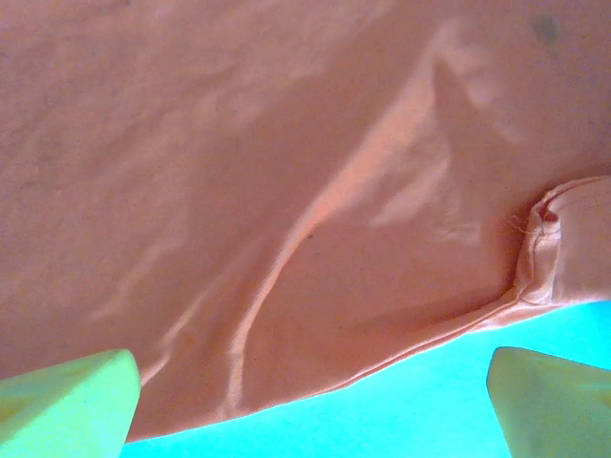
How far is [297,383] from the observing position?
0.733ft

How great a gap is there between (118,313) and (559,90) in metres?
0.327

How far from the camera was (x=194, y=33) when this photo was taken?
21.0 centimetres

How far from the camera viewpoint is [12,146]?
19.0 centimetres

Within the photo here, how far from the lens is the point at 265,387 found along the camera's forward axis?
219mm

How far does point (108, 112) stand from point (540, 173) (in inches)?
11.10

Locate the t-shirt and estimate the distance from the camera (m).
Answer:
[286, 153], 0.222 m

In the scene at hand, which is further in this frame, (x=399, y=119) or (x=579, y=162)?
(x=579, y=162)

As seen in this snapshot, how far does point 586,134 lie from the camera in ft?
0.902

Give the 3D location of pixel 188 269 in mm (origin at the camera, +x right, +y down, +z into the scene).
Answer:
(-65, 23, 209)

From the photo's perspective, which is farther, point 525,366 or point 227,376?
point 227,376

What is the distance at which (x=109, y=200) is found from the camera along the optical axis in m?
0.200

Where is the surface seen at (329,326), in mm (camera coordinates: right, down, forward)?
(14, 60, 228)

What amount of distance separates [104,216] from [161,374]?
92 mm

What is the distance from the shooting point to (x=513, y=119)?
260mm

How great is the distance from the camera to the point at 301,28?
0.224m

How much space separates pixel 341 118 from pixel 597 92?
204mm

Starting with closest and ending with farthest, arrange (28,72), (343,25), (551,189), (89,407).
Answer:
(89,407) < (28,72) < (343,25) < (551,189)
